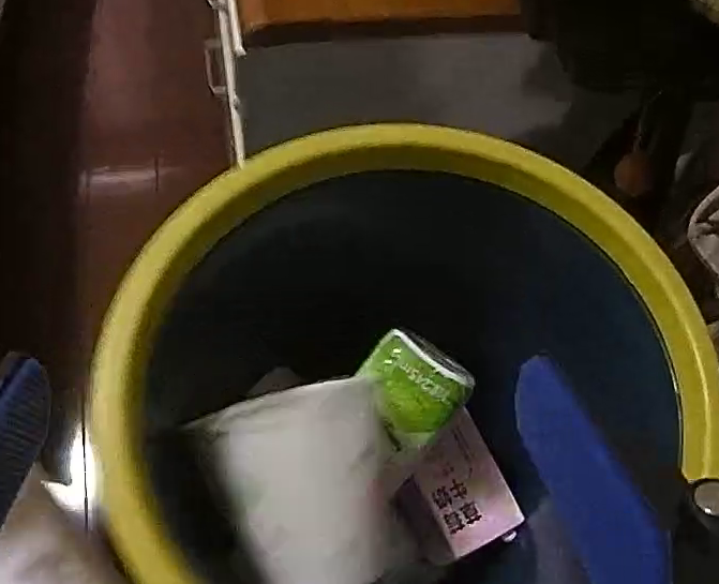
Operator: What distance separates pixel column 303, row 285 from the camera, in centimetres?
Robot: 30.9
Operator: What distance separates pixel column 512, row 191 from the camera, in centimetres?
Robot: 28.5
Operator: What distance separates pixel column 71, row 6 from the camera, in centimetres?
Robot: 143.1
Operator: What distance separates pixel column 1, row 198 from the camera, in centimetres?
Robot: 113.1
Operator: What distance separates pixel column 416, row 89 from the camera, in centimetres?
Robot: 58.0
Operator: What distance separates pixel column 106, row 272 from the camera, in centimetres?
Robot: 109.7
